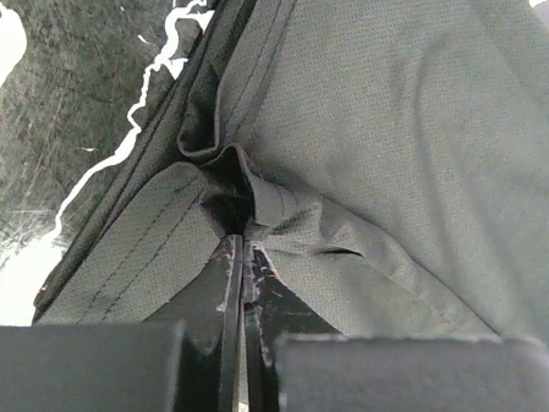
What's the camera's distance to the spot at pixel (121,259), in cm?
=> around 16.4 centimetres
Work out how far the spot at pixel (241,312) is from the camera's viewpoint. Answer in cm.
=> around 10.3 centimetres
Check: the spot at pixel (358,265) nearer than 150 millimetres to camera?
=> no
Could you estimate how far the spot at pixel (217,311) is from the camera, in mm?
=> around 91 millimetres
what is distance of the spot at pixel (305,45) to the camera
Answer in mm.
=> around 167 millimetres
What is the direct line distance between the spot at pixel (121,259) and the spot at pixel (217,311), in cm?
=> around 8.5 centimetres
